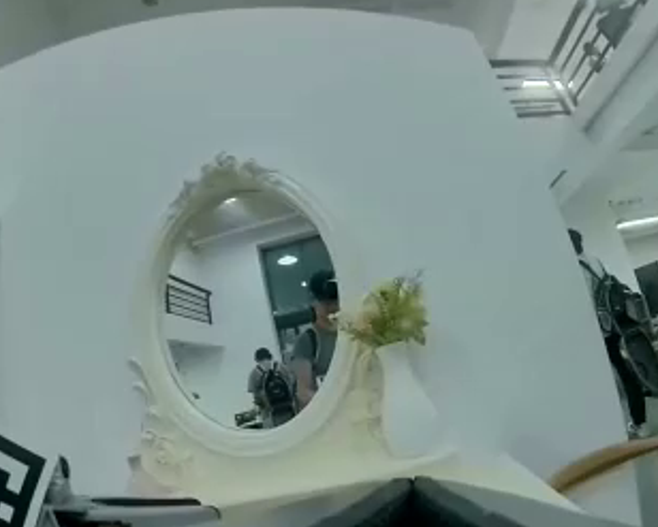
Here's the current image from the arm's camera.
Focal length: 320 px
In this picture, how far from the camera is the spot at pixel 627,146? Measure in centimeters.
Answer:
~226.0 centimeters.
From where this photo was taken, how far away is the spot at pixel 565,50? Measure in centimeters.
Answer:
~262.8 centimeters.
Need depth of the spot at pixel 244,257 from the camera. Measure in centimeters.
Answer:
~80.5 centimeters.
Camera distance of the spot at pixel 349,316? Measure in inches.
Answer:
~22.7 inches.
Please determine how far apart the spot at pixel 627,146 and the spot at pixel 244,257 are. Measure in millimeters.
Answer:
~3538 millimeters.
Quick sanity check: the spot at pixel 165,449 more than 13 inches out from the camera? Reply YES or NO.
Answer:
YES.
